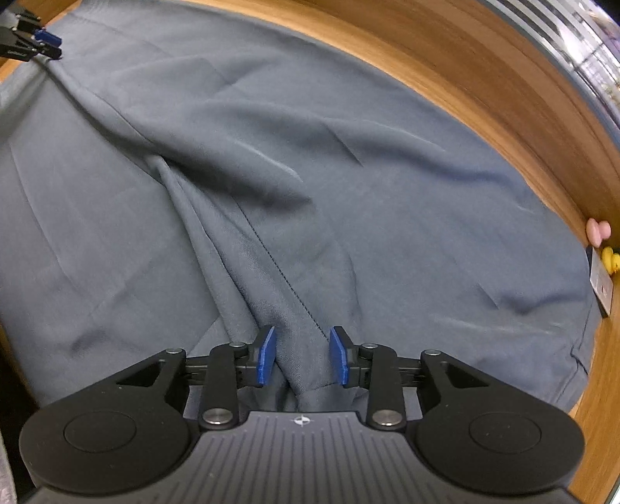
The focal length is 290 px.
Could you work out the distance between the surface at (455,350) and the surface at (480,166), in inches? 7.6 in
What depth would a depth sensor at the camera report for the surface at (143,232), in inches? 8.1 in
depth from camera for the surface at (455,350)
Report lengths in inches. 8.3 in
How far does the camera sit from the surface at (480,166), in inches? 10.2 in
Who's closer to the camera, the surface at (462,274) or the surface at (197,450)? the surface at (197,450)
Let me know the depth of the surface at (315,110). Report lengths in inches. 10.0 in
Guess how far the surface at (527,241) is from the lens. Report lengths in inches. 9.7 in
